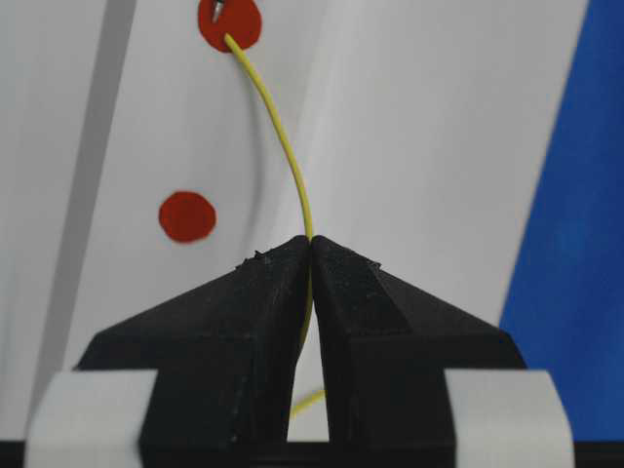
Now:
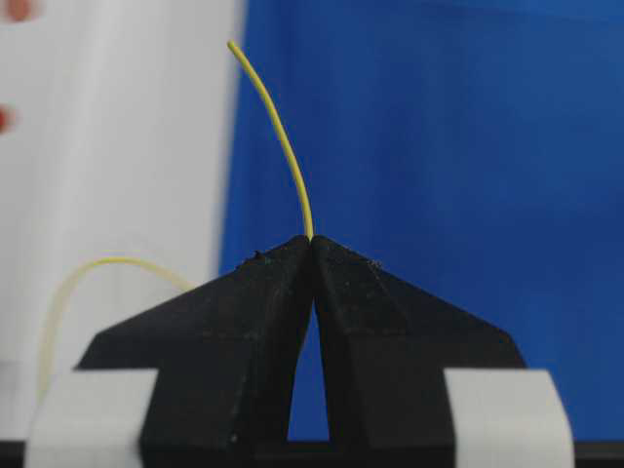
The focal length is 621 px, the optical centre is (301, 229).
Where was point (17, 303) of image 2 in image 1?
out of view
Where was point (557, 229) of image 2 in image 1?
out of view
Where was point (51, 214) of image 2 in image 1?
hidden
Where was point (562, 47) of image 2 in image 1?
out of view
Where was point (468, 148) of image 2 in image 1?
out of view
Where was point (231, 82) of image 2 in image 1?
[541, 169]
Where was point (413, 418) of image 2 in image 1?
on the gripper
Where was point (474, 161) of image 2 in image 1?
out of view
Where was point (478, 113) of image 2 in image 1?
out of view
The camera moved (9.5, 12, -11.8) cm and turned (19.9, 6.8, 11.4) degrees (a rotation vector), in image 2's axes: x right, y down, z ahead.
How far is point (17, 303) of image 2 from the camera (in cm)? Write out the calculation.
Match in image 1: out of view, so can't triangulate
Depth by eye ≈ 26.5 cm
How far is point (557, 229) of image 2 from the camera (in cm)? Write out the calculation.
Match in image 1: out of view, so can't triangulate
Depth by eye ≈ 34.4 cm
